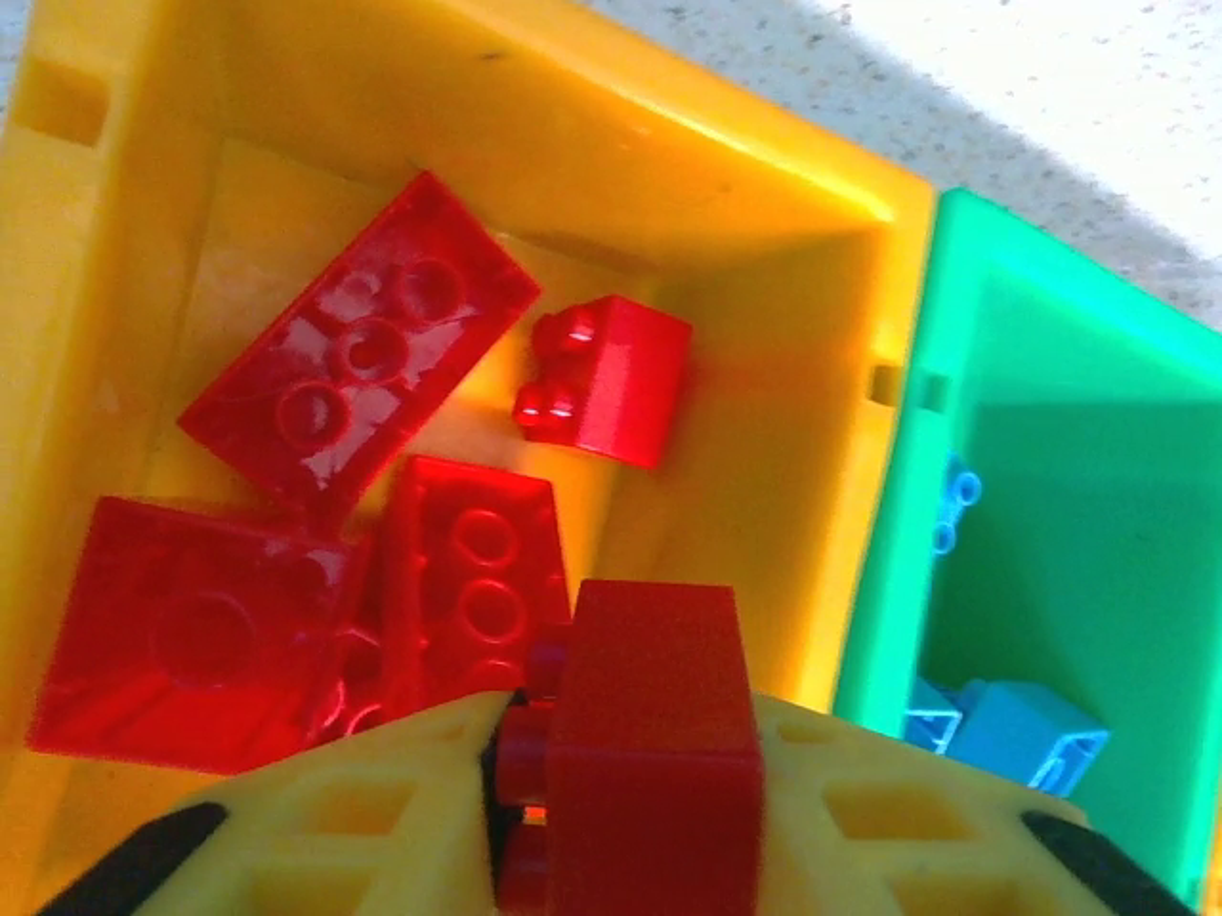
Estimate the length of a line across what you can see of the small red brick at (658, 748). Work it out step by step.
True size ~ 2.5 cm
Edge pixels: (499, 748), (758, 748)
Size in pixels = 758 - 499 = 259 px
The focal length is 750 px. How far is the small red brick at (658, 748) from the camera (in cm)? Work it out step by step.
Distance = focal length * true size / size in pixels = 750 * 2.5 / 259 = 7.2 cm
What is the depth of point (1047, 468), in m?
0.210
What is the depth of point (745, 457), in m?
0.138
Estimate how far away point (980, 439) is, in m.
0.230
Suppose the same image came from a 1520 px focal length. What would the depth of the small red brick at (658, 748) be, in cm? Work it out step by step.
Distance = focal length * true size / size in pixels = 1520 * 2.5 / 259 = 14.7 cm
